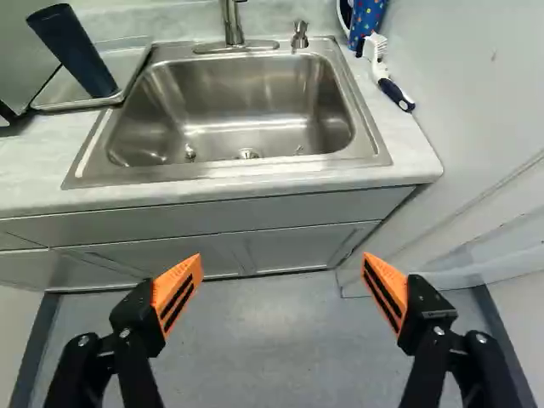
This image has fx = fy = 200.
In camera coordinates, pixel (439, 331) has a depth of 10.2 cm.
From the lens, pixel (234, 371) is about 81.6 cm away.
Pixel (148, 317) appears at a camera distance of 11.1 cm.
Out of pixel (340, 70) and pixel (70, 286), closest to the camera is pixel (340, 70).
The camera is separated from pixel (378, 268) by 14.8 cm.
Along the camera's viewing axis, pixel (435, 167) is 36.7 cm out.
